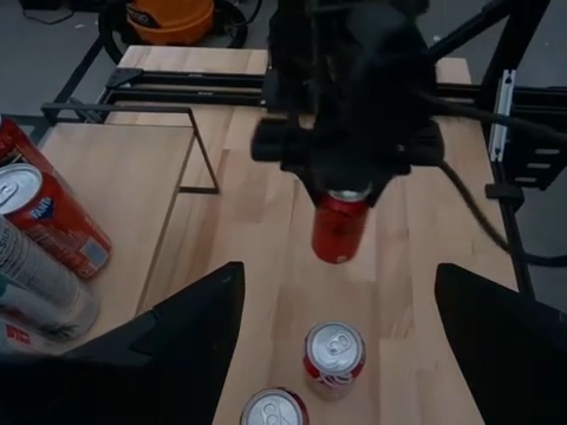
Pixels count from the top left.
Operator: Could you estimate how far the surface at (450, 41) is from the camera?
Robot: 0.590m
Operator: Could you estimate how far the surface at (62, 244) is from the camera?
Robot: 0.352m
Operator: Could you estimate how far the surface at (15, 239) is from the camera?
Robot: 0.283m
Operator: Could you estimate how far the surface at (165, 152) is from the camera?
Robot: 0.503m
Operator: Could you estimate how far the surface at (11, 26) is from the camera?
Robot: 2.626m
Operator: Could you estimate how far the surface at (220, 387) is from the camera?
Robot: 0.089m
